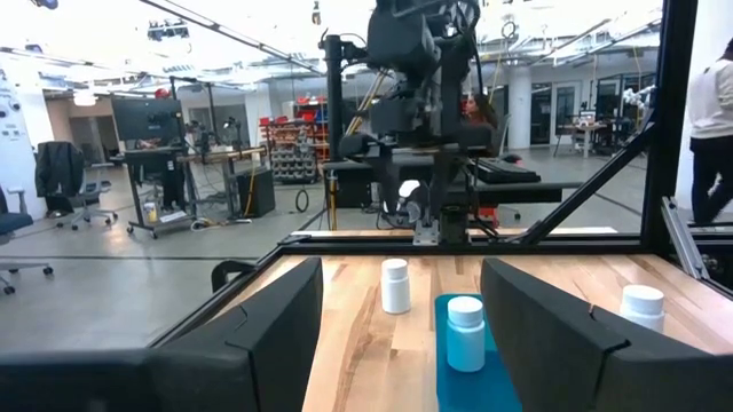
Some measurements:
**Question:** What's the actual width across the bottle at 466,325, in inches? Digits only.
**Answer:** 1.5

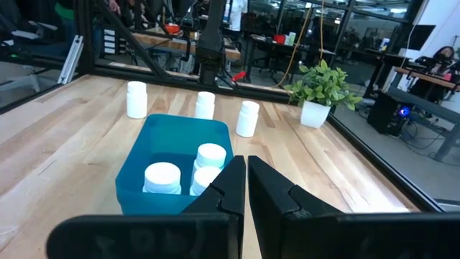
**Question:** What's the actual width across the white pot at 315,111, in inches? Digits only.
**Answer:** 2.4

